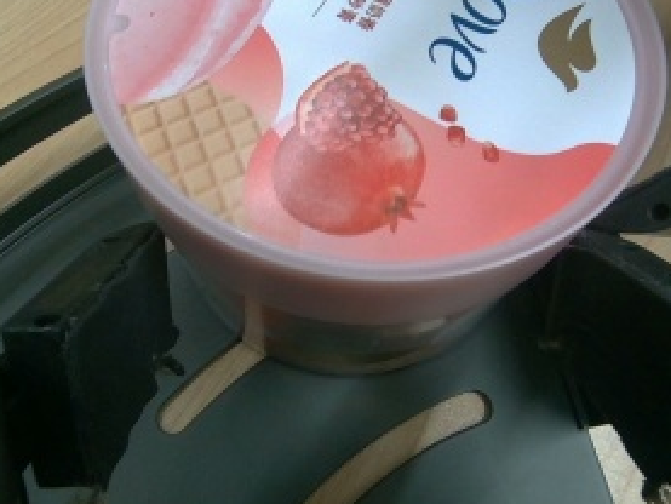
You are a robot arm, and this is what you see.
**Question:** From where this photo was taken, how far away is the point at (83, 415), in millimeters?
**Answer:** 67 millimetres.

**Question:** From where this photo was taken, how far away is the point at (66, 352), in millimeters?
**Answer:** 63 millimetres.

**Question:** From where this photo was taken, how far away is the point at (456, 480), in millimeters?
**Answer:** 126 millimetres.

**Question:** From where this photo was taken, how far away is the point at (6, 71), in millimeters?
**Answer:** 170 millimetres.

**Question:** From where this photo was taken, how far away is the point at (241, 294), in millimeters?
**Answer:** 77 millimetres.

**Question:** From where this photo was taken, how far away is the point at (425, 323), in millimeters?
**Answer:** 95 millimetres.

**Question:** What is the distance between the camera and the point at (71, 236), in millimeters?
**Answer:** 144 millimetres.

